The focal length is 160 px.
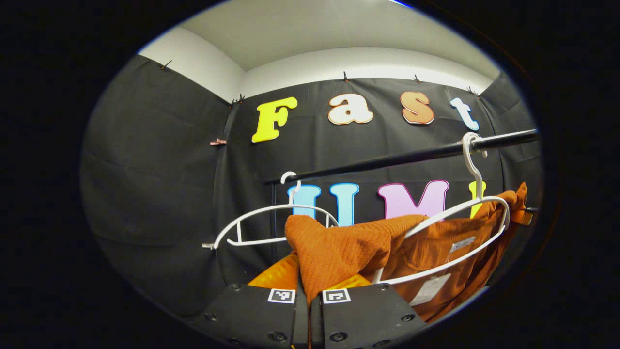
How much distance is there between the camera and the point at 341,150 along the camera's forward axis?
2.225ft

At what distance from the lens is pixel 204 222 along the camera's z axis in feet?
2.44

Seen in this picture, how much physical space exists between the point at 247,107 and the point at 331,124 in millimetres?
661

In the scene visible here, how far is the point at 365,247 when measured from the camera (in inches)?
4.04

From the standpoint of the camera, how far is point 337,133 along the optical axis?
70.1 cm

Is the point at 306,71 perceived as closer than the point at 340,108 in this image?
No

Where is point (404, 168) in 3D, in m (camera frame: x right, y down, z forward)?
(0.402, -0.037, 0.564)

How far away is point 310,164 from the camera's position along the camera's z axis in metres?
0.71

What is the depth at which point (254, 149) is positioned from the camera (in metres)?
0.84

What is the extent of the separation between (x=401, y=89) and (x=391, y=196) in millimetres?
686

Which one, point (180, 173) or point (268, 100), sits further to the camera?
point (268, 100)

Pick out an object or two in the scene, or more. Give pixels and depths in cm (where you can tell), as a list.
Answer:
- black rail [411,156]: 17.4 cm
- bare white spare hanger [271,223]

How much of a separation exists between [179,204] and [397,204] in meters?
1.06

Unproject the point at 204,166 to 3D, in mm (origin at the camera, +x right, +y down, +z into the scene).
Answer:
(-647, -68, 796)

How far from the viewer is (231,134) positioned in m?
0.94

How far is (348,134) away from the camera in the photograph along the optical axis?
26.88 inches

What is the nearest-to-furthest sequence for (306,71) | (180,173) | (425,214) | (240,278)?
1. (425,214)
2. (180,173)
3. (240,278)
4. (306,71)

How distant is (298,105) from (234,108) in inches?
22.48
